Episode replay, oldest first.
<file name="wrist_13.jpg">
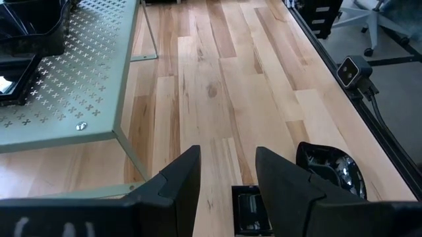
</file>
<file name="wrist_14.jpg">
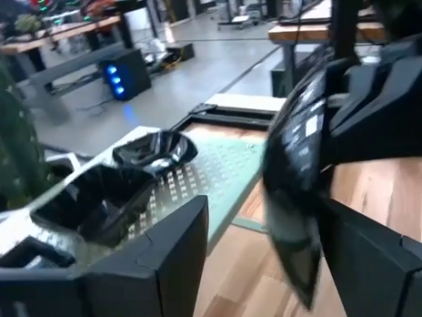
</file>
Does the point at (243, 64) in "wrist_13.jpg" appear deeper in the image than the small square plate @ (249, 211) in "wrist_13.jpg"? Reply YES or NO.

YES

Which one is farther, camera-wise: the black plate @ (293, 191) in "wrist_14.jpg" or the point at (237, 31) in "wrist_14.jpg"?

The point at (237, 31) in "wrist_14.jpg"

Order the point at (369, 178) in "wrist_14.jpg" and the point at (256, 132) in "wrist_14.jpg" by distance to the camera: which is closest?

The point at (369, 178) in "wrist_14.jpg"

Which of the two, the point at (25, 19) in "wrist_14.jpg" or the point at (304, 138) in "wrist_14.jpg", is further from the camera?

The point at (25, 19) in "wrist_14.jpg"

